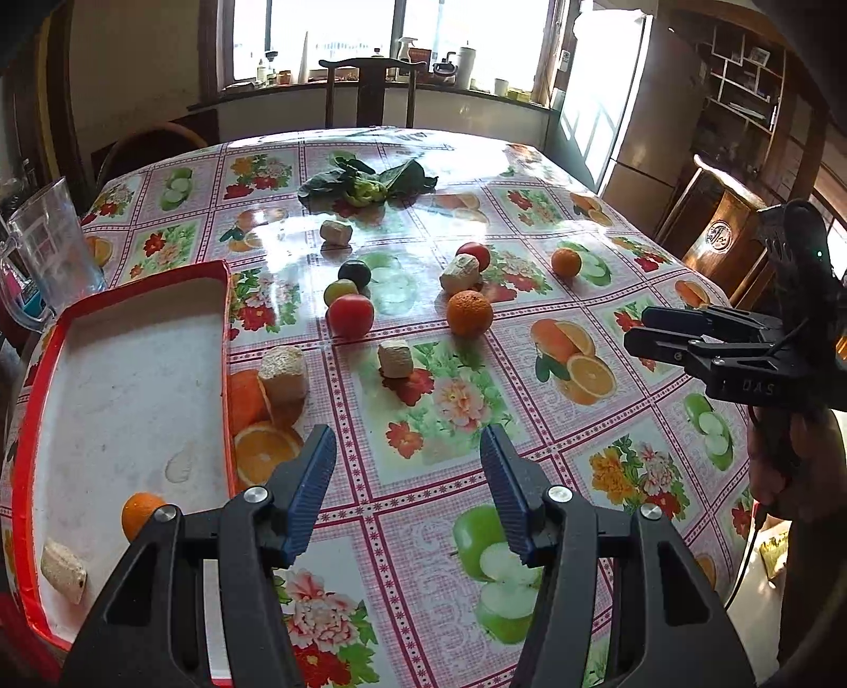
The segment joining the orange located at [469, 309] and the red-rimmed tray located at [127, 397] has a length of 26.8 centimetres.
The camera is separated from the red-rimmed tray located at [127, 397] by 17.6 centimetres.
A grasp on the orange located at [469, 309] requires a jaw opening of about 3.5 centimetres.
